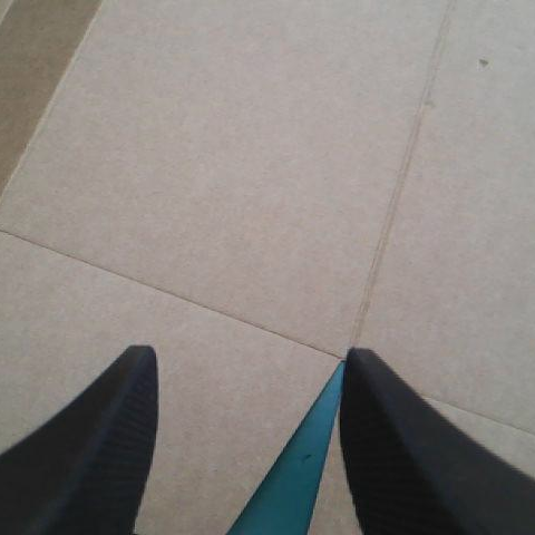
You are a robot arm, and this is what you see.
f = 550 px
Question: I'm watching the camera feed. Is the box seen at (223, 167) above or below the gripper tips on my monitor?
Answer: The box seen at (223, 167) appears above the gripper tips in the frame.

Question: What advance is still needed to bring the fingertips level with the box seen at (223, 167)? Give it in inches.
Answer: 7.5 in from the fingertips.

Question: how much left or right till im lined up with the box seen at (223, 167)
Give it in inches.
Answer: Just about 0.5 in to the left.

